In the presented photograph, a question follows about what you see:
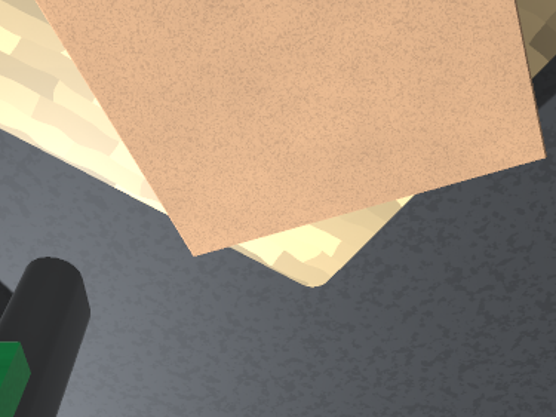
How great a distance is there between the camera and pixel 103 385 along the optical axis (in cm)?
37.7

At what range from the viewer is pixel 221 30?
21.2 cm

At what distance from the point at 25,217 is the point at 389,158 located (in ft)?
0.563

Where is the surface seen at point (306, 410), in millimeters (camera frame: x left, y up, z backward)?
(-16, -117, -384)

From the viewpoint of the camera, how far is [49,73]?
0.835 feet

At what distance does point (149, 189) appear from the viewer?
28.8 centimetres

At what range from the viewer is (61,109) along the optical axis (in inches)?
10.41

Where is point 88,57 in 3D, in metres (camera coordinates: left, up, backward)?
(0.065, 0.052, -0.220)

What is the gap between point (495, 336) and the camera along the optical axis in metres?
0.340

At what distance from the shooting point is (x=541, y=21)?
0.233m

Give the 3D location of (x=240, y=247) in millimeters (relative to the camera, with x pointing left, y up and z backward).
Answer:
(18, -18, -307)

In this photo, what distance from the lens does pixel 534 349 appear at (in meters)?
0.345

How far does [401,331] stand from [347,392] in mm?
57

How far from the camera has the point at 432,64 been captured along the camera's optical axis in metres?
0.216
